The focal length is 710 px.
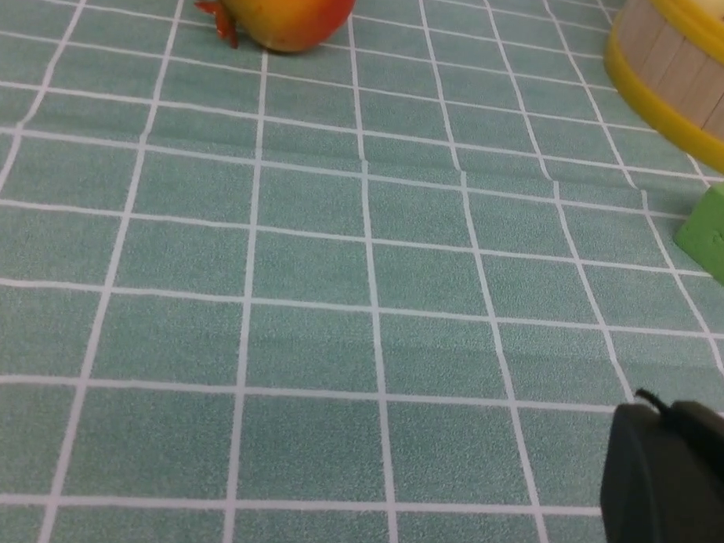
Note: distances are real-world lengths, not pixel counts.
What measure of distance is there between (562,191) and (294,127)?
0.13 meters

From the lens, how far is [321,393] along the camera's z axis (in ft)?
0.76

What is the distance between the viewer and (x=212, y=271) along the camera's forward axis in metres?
0.26

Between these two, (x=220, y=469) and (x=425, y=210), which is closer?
(x=220, y=469)

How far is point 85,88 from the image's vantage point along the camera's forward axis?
12.53 inches

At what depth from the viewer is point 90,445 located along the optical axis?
0.20 metres

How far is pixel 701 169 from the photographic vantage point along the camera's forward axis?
38.6 cm

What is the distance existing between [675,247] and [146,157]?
24.1 cm

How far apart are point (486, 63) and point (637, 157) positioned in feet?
0.34

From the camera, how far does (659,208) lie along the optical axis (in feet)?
1.15

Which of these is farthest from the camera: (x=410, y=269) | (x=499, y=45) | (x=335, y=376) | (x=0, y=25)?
(x=499, y=45)

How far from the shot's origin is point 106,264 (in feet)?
0.82

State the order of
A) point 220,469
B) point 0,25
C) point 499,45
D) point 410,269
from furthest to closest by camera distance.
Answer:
point 499,45 → point 0,25 → point 410,269 → point 220,469

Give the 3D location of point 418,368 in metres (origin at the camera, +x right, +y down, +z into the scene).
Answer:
(0.020, 0.034, 0.247)

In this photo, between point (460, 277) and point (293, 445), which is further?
point (460, 277)

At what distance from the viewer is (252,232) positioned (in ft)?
0.91

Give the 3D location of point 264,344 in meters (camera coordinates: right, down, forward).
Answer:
(-0.033, 0.025, 0.240)

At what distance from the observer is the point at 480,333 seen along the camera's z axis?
0.27m

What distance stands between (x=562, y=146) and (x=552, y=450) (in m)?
0.19

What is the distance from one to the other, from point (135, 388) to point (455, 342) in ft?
0.37

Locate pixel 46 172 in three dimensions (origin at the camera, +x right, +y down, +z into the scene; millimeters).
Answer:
(-120, -38, 275)

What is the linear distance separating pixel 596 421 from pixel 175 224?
171mm

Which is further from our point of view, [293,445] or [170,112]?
[170,112]
